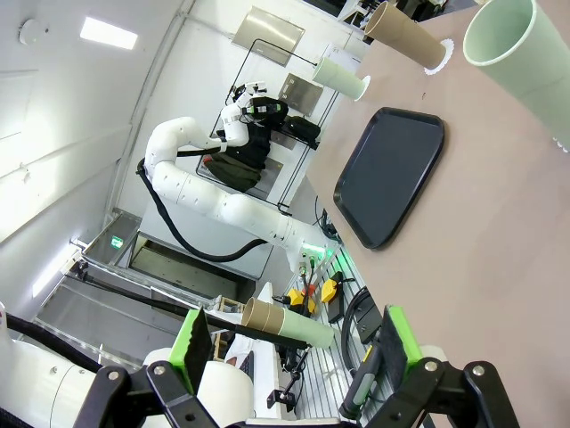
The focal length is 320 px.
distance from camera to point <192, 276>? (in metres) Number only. 5.494
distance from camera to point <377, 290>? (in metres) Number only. 0.500
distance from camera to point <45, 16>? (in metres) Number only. 1.368
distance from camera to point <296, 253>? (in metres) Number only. 1.086
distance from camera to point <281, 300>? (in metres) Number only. 1.064
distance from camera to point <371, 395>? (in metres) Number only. 0.593
